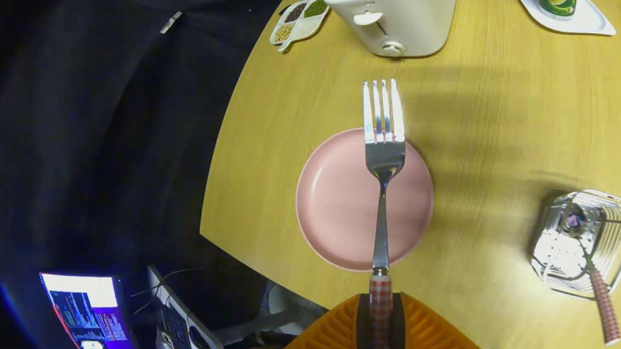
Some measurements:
Q: How far from the camera would you say the fork at [383, 157] is?
A: 7.2 cm
B: 15.1 cm
A: B
Q: does the small condiment dish at [300, 20] sit further than 31 cm away from the lens
A: No
B: Yes
A: B
Q: What is the depth value of the round wooden table at [511, 132]?
A: 25.7 cm
B: 52.2 cm
C: 36.7 cm
D: 18.1 cm
A: A
Q: Identify whichever of the point at [171, 256] and the pink plate at [335, 203] lies farther from the camera.
A: the pink plate at [335, 203]
B: the point at [171, 256]
A: B
Q: What is the depth value of the point at [275, 228]?
A: 99.7 cm
B: 47.0 cm
C: 211.5 cm
A: B
Q: What is the depth value of the point at [361, 31]?
A: 15.3 cm
B: 32.8 cm
A: B
Q: i need the depth for the point at [280, 116]
A: 51.8 cm
B: 89.9 cm
A: A
